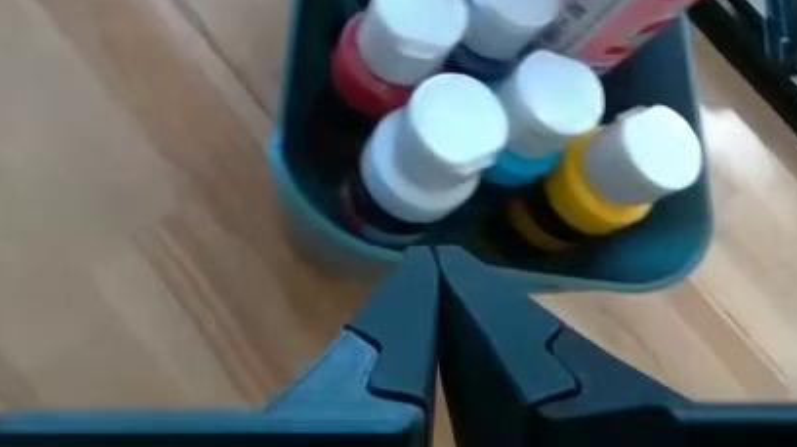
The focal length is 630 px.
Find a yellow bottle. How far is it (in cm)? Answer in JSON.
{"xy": [633, 161], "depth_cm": 17.6}
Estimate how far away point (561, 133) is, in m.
0.172
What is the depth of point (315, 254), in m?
0.244
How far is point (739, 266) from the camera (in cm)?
30.2
